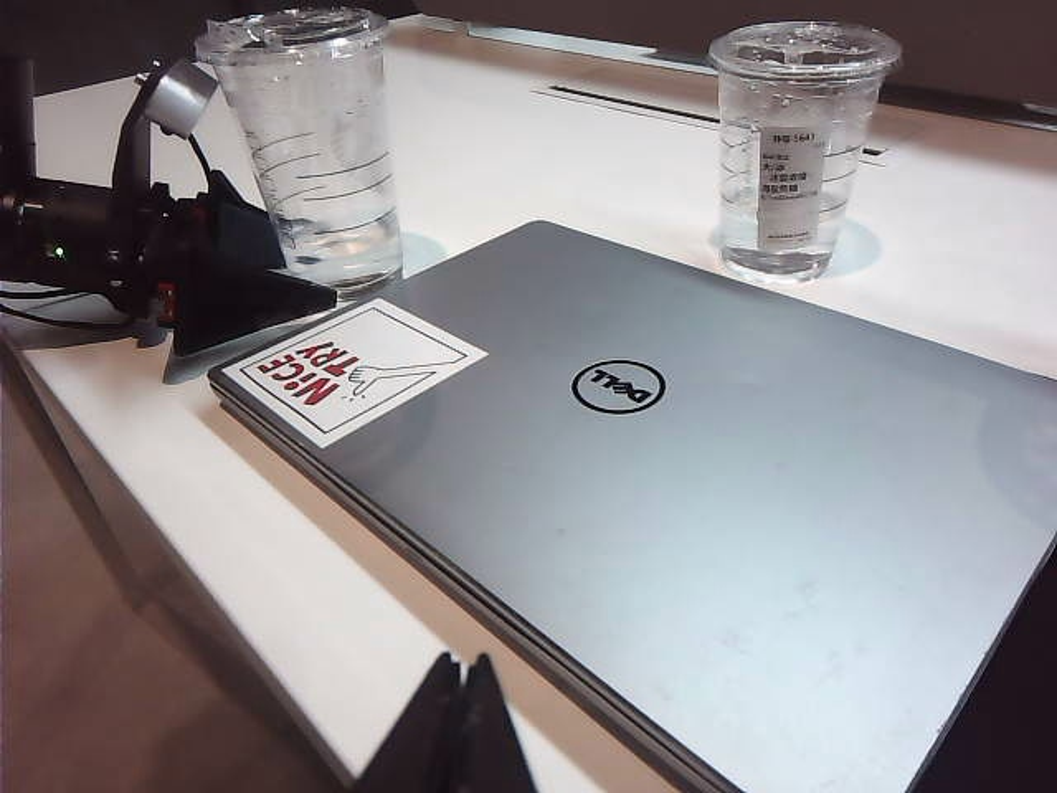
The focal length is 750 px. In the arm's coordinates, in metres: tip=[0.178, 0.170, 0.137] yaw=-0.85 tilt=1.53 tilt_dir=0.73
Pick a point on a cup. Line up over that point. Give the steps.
Cup: pixel (798, 81)
Where the gripper would land: below the picture
Gap right in the picture: about 0.125 m
Gap up in the picture: about 0.326 m
Picture right, in the arm's axes = (cos(yaw), sin(yaw)) = (cos(-0.85), sin(-0.85)) = (0.660, -0.751)
Picture up, in the arm's axes = (-sin(yaw), cos(yaw)) = (0.751, 0.660)
Move = gap right * picture right + gap up * picture up = 0.125 * (0.660, -0.751) + 0.326 * (0.751, 0.660) = (0.327, 0.121) m
Goal = tip + move = (0.178, 0.170) + (0.327, 0.121) = (0.505, 0.291) m
Length of the move = sqrt(0.327^2 + 0.121^2) = 0.349 m
Already lined up (within 0.02 m)? 0.349 >= 0.02, so no
